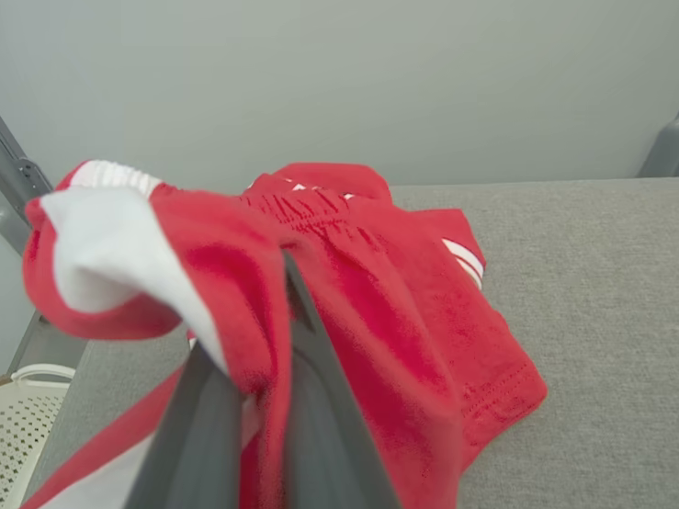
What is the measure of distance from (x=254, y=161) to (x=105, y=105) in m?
0.237

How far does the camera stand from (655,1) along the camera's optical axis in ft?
1.744

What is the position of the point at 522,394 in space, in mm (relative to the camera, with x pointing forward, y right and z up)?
(247, 89, -70)

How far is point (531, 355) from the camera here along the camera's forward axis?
280 mm

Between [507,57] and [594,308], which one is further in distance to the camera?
[507,57]

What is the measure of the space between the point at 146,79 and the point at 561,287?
541 mm

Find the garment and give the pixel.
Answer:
(389, 322)

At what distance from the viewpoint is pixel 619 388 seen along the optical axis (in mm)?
268

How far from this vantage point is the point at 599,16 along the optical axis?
1.778ft

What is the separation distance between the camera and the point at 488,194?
0.385 metres

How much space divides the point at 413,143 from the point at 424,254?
17.66 inches

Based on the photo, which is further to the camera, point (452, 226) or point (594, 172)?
point (594, 172)

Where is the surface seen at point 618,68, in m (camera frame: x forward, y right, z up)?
(0.590, 0.324, 0.220)

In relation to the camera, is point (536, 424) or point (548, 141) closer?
point (536, 424)

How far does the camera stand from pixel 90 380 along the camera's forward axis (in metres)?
0.284

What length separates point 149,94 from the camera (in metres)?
0.590

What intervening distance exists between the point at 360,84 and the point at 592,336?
422 millimetres

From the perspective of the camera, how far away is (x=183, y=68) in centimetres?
56.3
